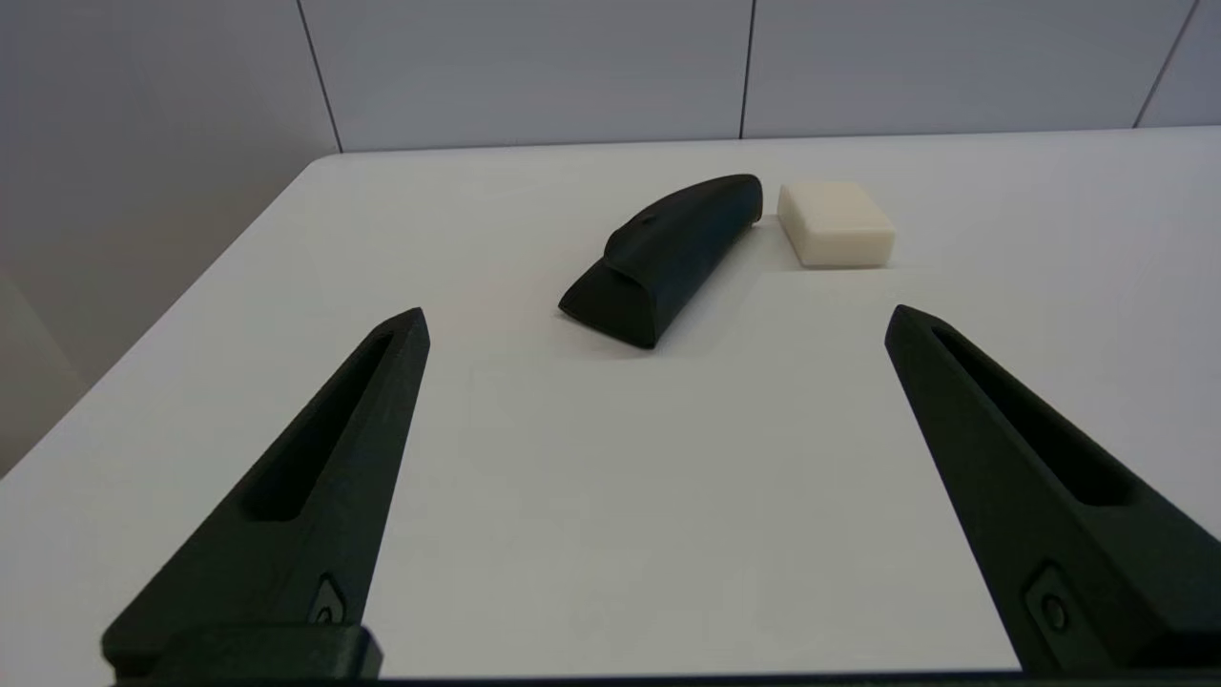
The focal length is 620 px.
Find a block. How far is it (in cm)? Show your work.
Pixel: (833, 220)
Edge pixels: (781, 224), (891, 224)
Size in pixels = 891 - 781 = 110 px
True size ≈ 7.3 cm
Depth = focal length · true size / size in pixels = 620 · 7.3 / 110 = 41.1 cm
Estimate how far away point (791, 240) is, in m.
0.444
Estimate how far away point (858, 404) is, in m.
0.309
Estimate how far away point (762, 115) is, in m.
0.605
